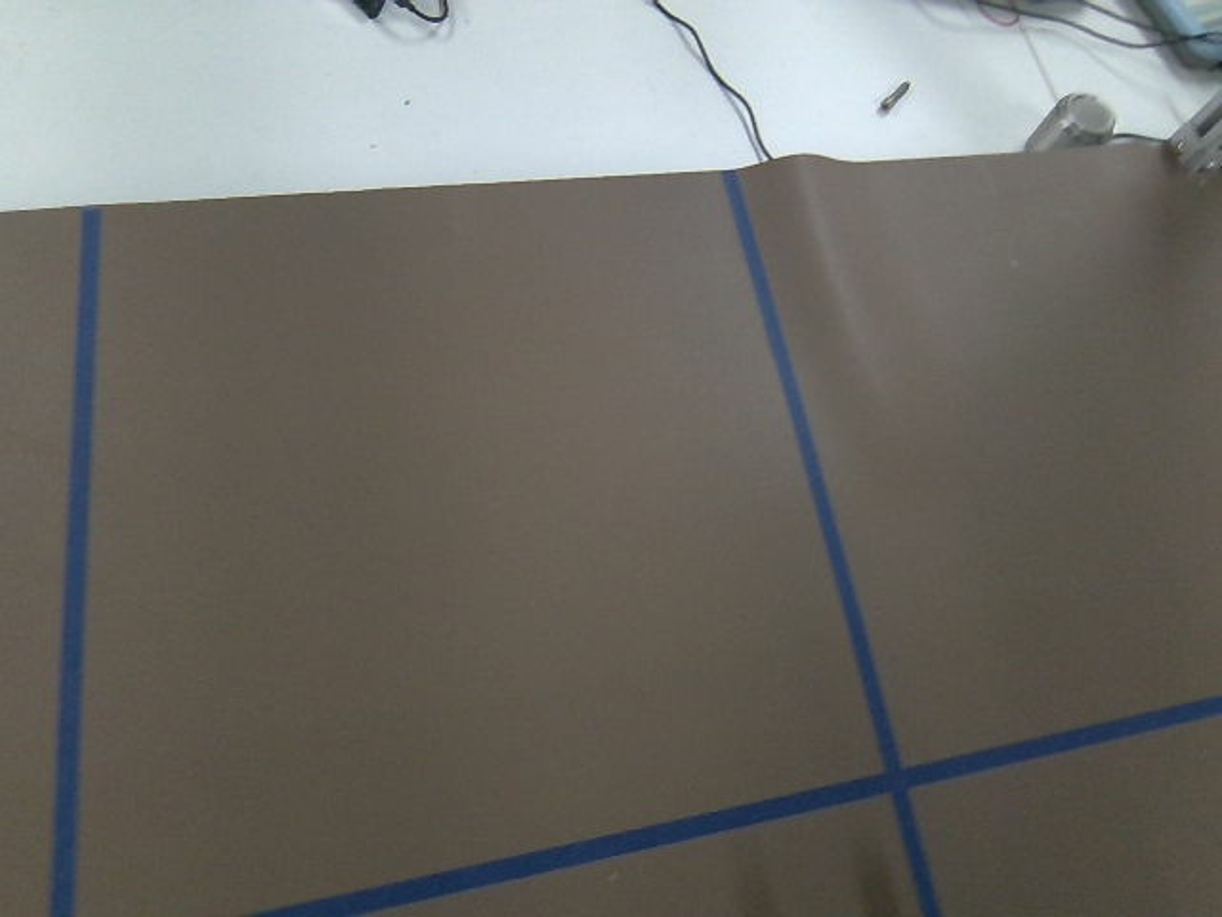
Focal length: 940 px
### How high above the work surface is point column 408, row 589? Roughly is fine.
Its height is 0 cm.

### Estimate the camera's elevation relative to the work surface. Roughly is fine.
The camera is at 47 cm.

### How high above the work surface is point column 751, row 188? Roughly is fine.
It's 2 cm up.

